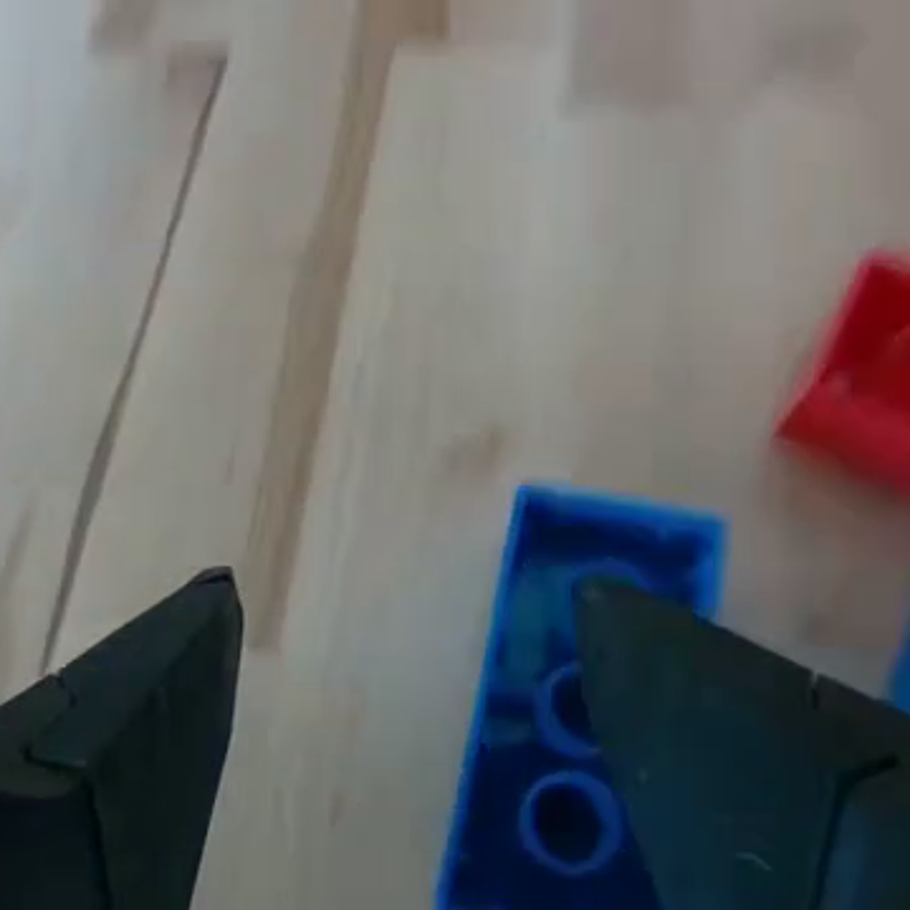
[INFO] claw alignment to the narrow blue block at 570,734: 24 mm right, 22 mm down
